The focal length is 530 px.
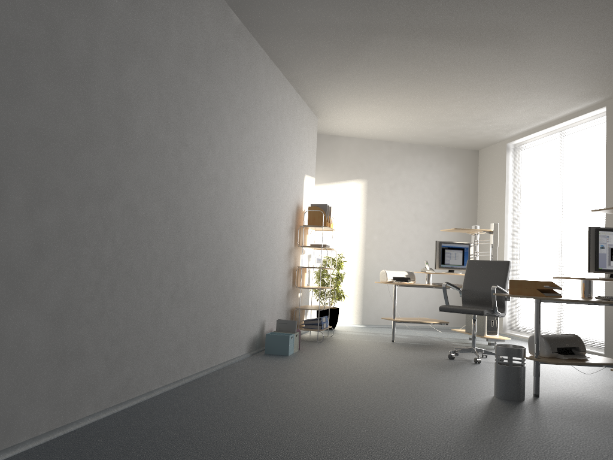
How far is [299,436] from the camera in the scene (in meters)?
2.70

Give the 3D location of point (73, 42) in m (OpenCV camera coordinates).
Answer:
(-1.14, -0.91, 2.59)

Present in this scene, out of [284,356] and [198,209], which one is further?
[284,356]

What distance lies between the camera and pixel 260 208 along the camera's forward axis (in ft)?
17.4

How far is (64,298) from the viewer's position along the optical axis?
8.48ft

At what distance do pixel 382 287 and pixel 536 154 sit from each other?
9.84 feet

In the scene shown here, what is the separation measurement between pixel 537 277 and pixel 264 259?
4099 millimetres

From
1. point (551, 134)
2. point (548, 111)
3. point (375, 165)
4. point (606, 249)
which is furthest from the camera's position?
point (375, 165)

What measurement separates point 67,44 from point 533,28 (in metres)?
3.75

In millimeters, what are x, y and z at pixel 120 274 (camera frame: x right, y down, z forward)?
(-1060, 254, 3027)

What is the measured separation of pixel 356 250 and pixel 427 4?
4675 millimetres

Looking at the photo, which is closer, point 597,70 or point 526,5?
point 526,5

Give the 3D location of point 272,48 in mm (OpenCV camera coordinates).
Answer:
(-331, -1780, 5202)

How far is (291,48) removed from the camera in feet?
17.0

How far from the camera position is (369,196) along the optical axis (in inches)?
334

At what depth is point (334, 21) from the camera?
4.58 m

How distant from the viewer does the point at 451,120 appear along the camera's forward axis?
7.33 metres

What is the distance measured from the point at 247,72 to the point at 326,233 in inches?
152

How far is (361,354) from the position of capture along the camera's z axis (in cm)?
547

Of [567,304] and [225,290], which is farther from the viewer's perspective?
[567,304]

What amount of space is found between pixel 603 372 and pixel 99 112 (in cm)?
500

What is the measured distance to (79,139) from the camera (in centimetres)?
265

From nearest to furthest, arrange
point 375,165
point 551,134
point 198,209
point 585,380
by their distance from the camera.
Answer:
point 198,209, point 585,380, point 551,134, point 375,165
